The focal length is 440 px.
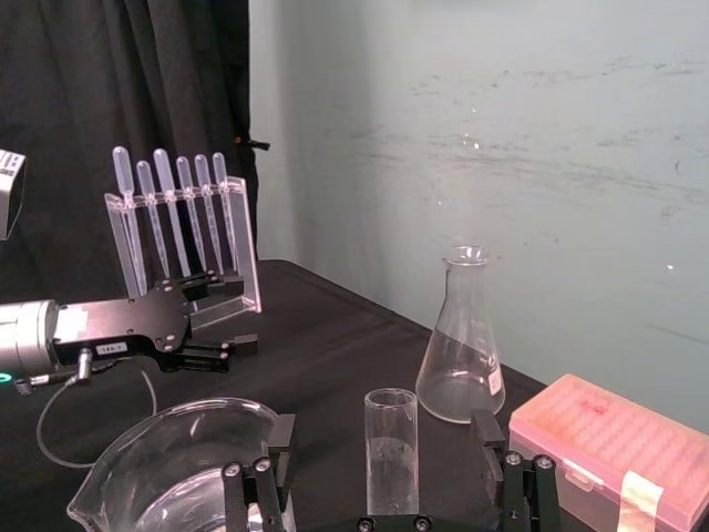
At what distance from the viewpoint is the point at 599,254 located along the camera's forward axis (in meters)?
0.647

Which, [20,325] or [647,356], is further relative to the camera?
[647,356]

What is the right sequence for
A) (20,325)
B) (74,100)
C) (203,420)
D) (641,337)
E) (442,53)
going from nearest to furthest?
(203,420) → (20,325) → (641,337) → (442,53) → (74,100)

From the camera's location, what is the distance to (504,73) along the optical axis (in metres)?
0.695

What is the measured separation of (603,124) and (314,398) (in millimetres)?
530

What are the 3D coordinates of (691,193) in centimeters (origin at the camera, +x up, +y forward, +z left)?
(9.9, 53.7, -41.4)

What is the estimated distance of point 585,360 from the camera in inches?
28.12

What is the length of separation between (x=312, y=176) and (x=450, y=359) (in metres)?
0.932

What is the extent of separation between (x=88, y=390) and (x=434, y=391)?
0.378m

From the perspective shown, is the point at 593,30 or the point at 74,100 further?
the point at 74,100

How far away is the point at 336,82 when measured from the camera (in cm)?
103.6

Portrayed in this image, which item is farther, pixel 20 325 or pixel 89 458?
pixel 89 458

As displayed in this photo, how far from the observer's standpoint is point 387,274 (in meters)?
1.080

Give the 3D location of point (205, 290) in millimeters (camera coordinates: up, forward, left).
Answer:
(-17, 413, 145)

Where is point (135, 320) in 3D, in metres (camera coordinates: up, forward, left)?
(-0.039, 0.352, 0.181)

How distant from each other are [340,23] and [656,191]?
73.9cm

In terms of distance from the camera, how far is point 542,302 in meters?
0.750

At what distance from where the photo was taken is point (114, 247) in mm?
1103

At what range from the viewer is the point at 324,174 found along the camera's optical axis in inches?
46.53

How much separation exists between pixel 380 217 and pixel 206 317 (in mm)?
546

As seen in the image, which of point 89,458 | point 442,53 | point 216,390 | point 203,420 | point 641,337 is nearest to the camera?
point 203,420

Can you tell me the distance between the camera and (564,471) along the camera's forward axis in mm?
298

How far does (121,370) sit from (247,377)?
15.6 cm
